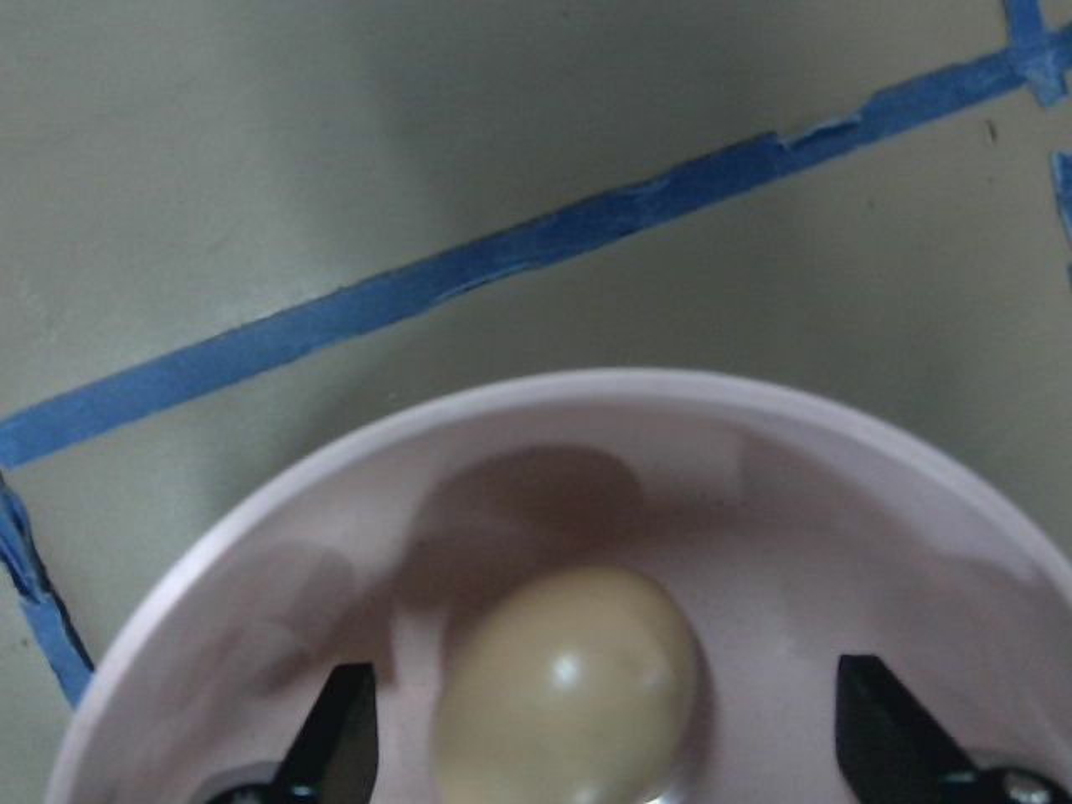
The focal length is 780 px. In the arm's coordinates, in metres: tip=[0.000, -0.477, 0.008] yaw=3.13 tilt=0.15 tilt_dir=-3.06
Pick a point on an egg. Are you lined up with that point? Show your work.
Egg: pixel (566, 695)
Where the gripper would land: (600, 683)
Gap right in the image ≈ -0.010 m
Gap up in the image ≈ 0.005 m
Image right, in the arm's axes = (cos(yaw), sin(yaw)) = (cos(3.13), sin(3.13)) = (-1.000, 0.012)
Image up, in the arm's axes = (-sin(yaw), cos(yaw)) = (-0.012, -1.000)
Move = gap right × image right + gap up × image up = -0.010 × (-1.000, 0.012) + 0.005 × (-0.012, -1.000) = (0.010, -0.005) m
Goal = tip + move = (0.000, -0.477) + (0.010, -0.005) = (0.010, -0.482) m
Length of the move = √(0.010² + (-0.005)²) = 0.011 m
Lined up (within 0.02 m)? 0.011 < 0.02, so yes
